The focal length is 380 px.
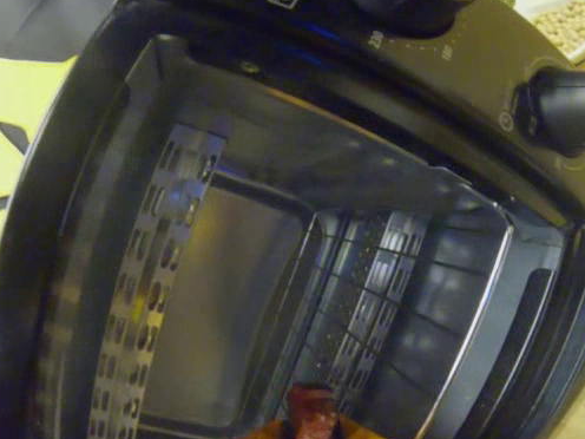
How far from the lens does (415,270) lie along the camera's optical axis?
175 millimetres

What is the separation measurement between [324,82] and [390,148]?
3.5cm

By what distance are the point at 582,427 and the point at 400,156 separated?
142mm

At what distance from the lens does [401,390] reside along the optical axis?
0.488ft

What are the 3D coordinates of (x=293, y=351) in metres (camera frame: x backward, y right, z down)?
(-0.248, 0.000, 0.104)

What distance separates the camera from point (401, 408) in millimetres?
143

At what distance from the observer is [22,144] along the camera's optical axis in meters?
0.388

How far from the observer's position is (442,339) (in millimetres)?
141

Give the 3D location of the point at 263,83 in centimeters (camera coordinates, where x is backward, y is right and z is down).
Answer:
(-9.7, -0.8, -4.3)

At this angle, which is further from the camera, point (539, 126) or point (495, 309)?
point (495, 309)

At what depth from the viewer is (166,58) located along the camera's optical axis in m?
0.087

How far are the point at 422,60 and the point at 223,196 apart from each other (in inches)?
8.75

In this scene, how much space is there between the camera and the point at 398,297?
0.589 feet

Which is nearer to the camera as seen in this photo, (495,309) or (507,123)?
(507,123)

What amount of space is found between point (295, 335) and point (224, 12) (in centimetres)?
23.3

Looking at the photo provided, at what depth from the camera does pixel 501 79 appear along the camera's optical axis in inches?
3.63
